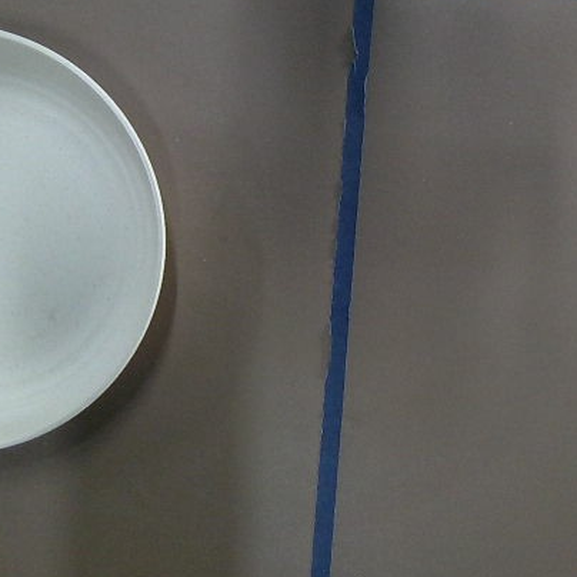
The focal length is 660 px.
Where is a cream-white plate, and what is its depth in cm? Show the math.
Position in the image: (6, 240)
Edge pixels: (26, 39), (26, 442)
Apparent size = 442 − 39 = 403 px
True size ≈ 19.5 cm
Distance from the camera = focal length × true size / apparent size = 660 × 19.5 / 403 = 31.9 cm
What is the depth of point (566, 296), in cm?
33.9
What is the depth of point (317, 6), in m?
0.332
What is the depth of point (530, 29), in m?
0.332
